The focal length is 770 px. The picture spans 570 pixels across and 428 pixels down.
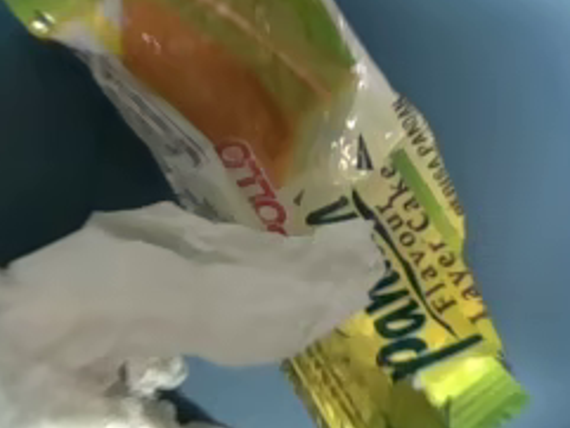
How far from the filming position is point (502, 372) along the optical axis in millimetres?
154

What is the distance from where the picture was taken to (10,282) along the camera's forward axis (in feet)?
0.431

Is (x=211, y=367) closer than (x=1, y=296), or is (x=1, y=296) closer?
(x=1, y=296)

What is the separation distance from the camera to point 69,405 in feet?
0.426

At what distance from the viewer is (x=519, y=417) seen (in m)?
0.176

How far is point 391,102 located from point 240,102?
0.030 metres

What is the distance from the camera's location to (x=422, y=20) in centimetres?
17.6

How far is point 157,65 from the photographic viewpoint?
5.87 inches

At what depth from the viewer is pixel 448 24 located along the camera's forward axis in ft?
0.576

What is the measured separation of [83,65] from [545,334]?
120mm

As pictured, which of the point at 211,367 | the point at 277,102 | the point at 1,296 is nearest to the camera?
the point at 1,296

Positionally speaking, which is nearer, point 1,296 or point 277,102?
point 1,296

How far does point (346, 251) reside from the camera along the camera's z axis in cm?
14.1

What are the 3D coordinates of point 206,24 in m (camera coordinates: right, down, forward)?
(-0.015, -0.037, 0.148)

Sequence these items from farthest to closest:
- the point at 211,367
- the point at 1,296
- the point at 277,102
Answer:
the point at 211,367 → the point at 277,102 → the point at 1,296

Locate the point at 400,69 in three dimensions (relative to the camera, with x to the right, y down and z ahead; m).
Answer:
(0.026, -0.033, 0.176)

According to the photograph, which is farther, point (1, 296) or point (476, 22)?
point (476, 22)

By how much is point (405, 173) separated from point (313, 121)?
0.068ft

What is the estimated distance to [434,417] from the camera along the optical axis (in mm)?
150

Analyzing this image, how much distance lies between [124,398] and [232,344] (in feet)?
0.070

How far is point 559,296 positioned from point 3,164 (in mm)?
128

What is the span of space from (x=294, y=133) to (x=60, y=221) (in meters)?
0.056

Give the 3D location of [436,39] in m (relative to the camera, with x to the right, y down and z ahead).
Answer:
(0.035, -0.040, 0.176)
